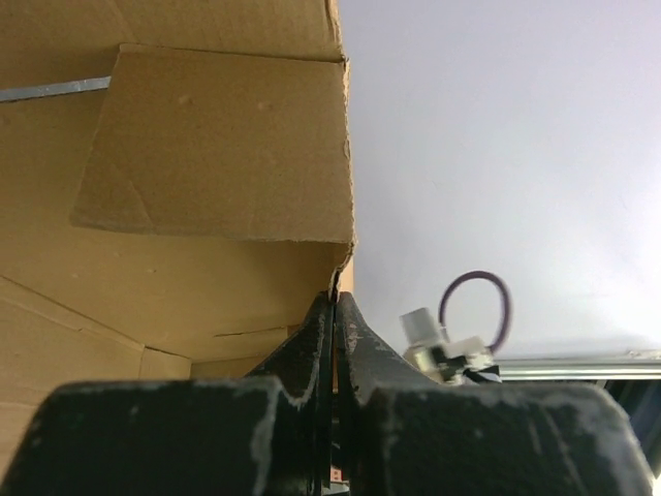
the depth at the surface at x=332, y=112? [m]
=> Approximately 0.112 m.
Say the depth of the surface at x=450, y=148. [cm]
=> Approximately 66.8 cm.
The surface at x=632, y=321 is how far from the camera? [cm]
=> Approximately 85.2 cm.
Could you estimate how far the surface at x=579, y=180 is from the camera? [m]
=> Approximately 0.689 m.
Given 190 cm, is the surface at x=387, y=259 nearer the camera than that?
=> Yep.
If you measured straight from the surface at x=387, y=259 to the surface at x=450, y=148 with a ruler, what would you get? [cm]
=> Approximately 24.0 cm.
